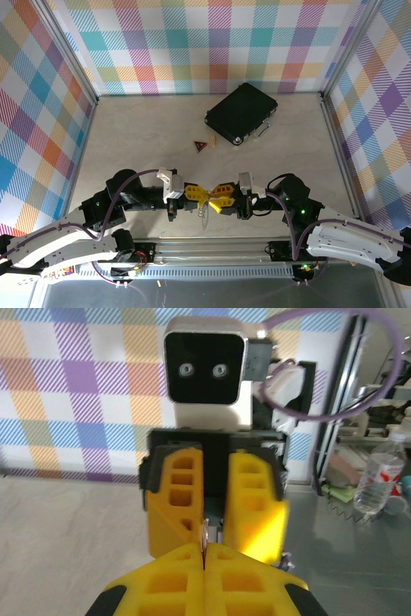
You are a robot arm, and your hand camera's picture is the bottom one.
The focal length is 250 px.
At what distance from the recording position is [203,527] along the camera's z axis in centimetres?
10.2

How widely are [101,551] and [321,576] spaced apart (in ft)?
1.50

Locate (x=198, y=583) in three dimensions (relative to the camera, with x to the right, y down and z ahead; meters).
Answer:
(-0.001, 0.031, 0.065)

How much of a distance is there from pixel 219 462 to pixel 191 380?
0.175 feet

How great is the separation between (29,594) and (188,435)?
19.33 inches

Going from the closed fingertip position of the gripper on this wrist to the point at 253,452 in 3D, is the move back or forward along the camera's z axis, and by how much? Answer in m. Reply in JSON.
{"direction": "forward", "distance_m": 0.050}

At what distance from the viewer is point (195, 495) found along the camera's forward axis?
0.11m

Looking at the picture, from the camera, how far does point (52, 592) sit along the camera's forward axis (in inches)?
17.89

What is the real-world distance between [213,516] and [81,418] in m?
0.71

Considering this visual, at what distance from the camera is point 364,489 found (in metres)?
0.65

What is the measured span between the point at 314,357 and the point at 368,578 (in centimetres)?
51.8

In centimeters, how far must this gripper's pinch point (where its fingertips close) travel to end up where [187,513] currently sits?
2.0

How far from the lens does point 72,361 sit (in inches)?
26.62

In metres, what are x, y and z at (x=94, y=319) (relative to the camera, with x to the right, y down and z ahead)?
(-0.268, -0.358, 0.625)

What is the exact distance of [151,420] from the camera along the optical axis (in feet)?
2.44

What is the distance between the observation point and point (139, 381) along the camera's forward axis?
2.271 ft

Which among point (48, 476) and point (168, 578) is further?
point (48, 476)

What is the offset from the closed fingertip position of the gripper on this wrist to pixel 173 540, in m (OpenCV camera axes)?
(-0.012, -0.003, 0.009)

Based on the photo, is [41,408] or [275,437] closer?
[275,437]

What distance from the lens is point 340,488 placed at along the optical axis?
0.74m

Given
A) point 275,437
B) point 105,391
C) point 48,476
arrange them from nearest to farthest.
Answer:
point 275,437 → point 105,391 → point 48,476

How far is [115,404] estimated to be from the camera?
2.386ft

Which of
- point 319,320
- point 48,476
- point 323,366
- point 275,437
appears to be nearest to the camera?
point 275,437

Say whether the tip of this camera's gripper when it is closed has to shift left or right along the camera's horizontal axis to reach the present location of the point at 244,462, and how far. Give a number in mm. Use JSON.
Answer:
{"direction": "right", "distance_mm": 22}

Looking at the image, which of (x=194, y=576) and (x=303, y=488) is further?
(x=303, y=488)

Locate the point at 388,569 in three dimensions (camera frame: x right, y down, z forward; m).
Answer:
(0.388, 0.221, 0.520)

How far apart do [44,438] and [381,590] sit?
0.96 meters
